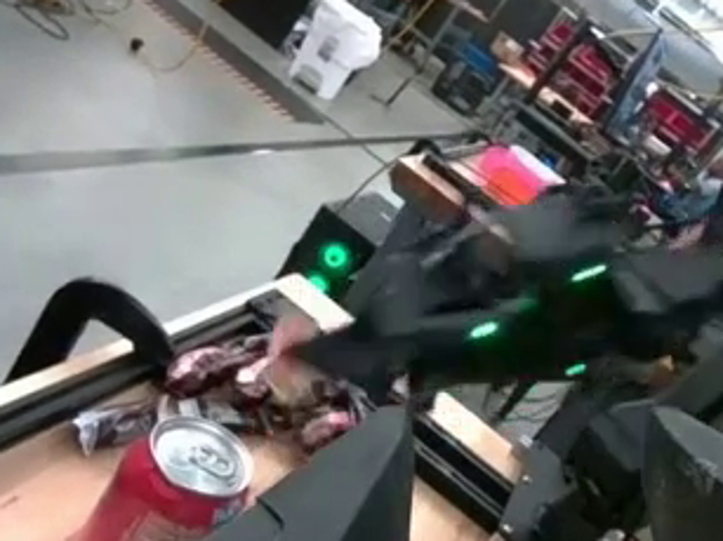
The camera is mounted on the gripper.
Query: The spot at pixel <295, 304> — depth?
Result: Roughly 0.824 metres
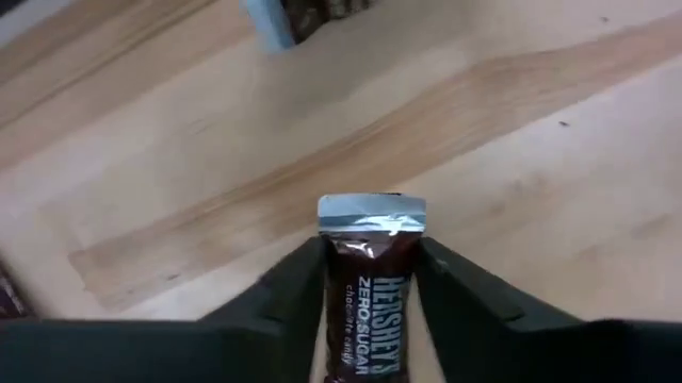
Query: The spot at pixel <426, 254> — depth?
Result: Roughly 0.092 metres
